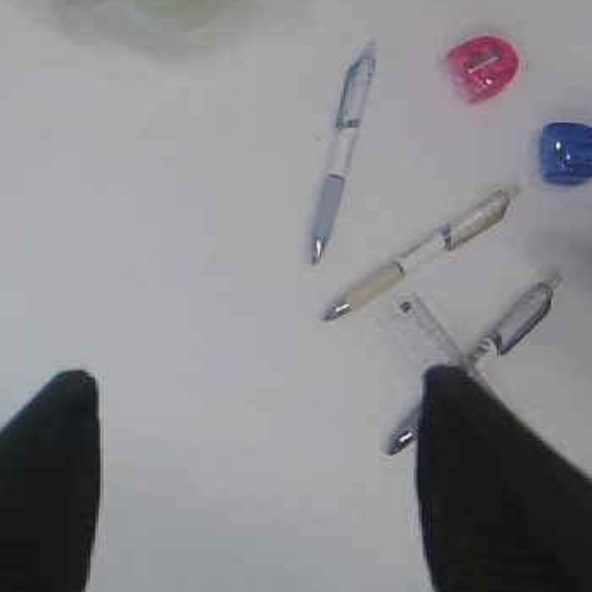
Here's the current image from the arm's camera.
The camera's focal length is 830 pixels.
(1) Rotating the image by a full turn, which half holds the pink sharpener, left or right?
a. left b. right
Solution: b
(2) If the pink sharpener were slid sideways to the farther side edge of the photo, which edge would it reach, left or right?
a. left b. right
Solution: a
